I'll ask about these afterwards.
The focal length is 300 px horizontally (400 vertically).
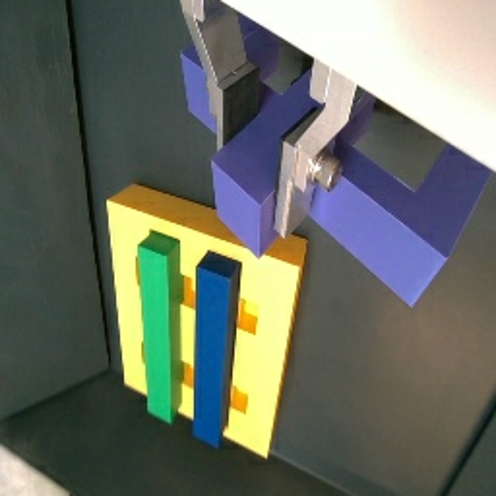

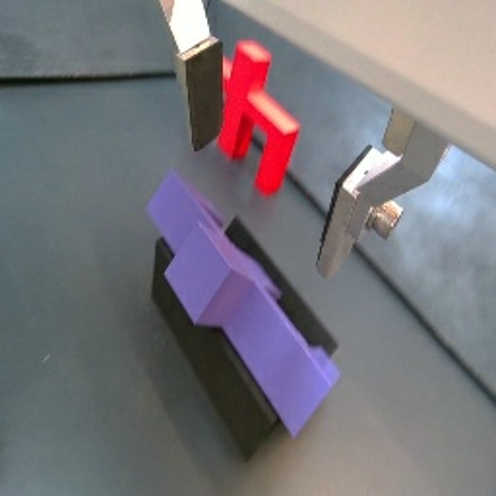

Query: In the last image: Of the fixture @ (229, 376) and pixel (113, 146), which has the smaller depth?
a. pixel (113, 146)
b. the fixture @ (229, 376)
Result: b.
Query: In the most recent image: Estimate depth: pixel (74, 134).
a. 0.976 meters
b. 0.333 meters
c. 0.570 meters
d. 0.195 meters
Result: b.
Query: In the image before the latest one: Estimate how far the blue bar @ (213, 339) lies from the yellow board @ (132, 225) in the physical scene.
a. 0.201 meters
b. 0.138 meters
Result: b.
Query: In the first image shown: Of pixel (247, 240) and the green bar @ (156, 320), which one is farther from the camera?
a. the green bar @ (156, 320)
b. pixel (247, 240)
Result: a.
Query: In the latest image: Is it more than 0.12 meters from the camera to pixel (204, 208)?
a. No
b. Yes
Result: b.
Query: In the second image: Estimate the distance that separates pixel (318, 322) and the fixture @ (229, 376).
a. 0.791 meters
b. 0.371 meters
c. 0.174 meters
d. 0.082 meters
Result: d.
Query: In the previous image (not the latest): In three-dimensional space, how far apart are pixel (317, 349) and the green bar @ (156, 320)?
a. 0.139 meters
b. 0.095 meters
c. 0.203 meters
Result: c.
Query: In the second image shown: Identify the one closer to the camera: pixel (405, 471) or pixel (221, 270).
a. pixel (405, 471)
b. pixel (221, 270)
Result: b.
